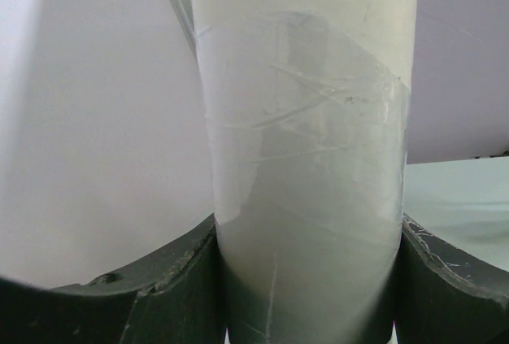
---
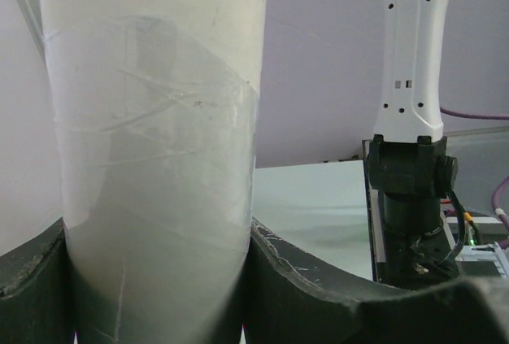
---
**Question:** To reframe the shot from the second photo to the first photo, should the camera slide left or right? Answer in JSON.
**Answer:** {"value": "left"}

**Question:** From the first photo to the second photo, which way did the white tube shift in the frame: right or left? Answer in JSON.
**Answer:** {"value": "left"}

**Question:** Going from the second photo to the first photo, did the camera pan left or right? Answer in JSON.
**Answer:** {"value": "left"}

